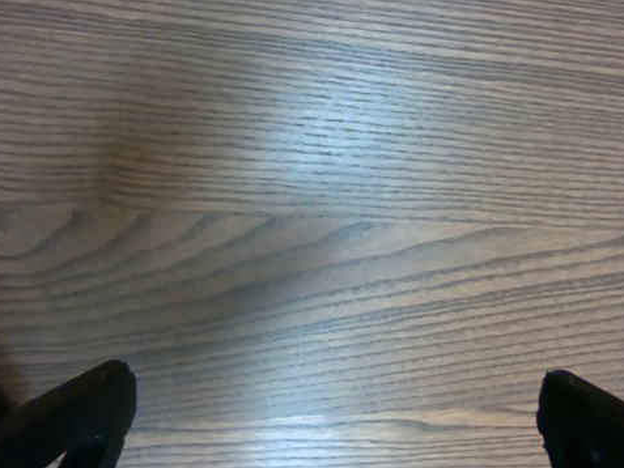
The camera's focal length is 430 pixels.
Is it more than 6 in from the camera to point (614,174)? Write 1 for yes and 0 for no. 1
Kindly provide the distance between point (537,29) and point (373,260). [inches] 6.2 in
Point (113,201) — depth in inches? 8.5 in
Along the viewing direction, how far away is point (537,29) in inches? 8.8 in
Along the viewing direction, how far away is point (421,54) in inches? 8.6 in
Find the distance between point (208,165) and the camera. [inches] 8.6 in
